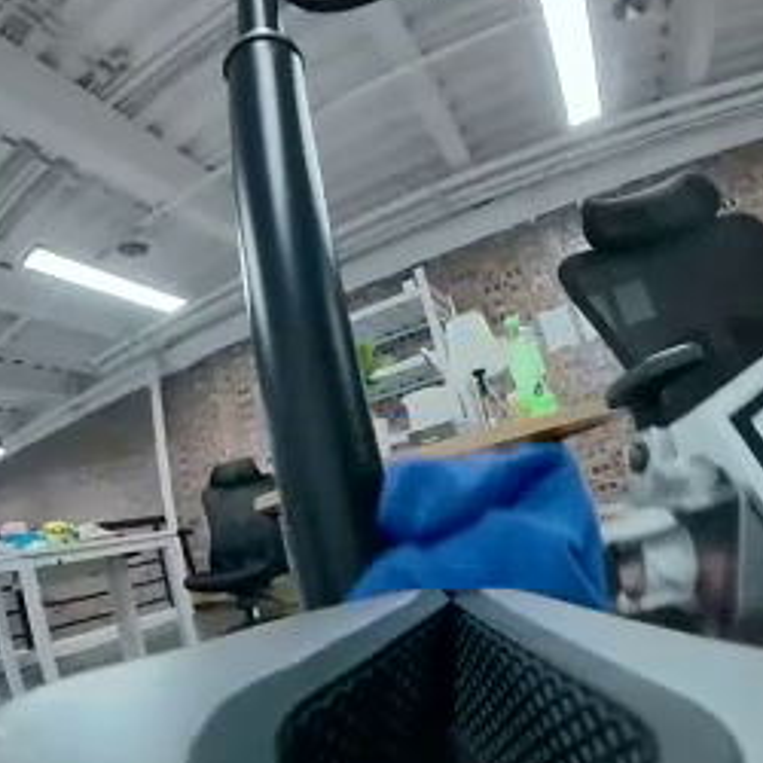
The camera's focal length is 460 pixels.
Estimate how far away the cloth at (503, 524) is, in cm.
17.6
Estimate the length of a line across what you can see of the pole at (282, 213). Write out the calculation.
Actual span ≈ 4.3 cm
Edge pixels: (239, 221), (324, 206)
Apparent span = √((324 - 239)² + (221 - 206)²) = 86 px
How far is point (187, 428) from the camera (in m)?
4.14
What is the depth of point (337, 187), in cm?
337.6
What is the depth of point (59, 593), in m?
2.77
